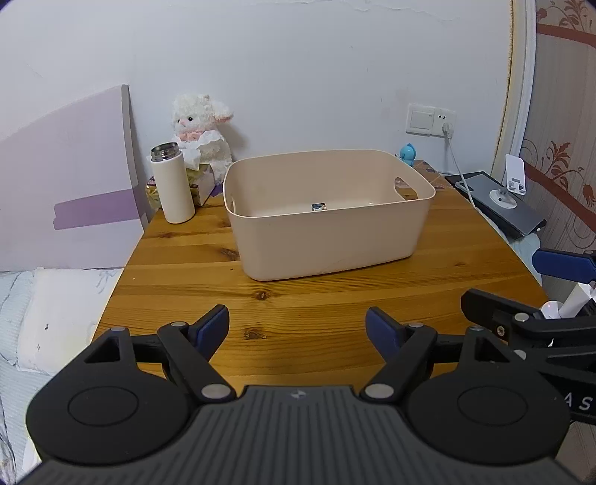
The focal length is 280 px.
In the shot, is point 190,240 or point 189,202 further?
point 189,202

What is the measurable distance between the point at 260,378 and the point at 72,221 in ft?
2.69

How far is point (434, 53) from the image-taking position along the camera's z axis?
0.59 m

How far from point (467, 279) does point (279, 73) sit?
638 millimetres

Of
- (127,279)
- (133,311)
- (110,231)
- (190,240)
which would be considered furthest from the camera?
(110,231)

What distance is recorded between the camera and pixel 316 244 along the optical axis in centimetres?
35.3

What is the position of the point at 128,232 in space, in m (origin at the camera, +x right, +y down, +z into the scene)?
(-0.507, -0.028, 0.720)

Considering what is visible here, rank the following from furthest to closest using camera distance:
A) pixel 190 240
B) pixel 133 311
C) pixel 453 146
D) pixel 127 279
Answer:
pixel 453 146 → pixel 190 240 → pixel 127 279 → pixel 133 311

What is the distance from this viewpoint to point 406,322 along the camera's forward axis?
0.34m

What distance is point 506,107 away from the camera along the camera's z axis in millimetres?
678

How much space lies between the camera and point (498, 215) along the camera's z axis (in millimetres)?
624

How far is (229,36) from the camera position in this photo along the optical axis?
0.55 meters

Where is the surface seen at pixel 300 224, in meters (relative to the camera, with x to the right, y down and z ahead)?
(0.002, -0.021, 0.326)

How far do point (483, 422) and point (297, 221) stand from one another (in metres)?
0.29

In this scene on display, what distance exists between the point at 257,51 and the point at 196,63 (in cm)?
16.0

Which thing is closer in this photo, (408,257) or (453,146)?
(408,257)

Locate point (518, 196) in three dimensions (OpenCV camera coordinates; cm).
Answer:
(74.4, -15.3, 71.5)

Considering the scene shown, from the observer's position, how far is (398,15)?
0.53m

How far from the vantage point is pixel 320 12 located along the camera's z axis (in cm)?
52.4

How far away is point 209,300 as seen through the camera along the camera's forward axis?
37.0cm

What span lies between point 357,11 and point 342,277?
664 mm

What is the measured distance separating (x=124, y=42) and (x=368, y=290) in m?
0.84

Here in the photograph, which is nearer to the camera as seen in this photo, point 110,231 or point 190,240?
point 190,240
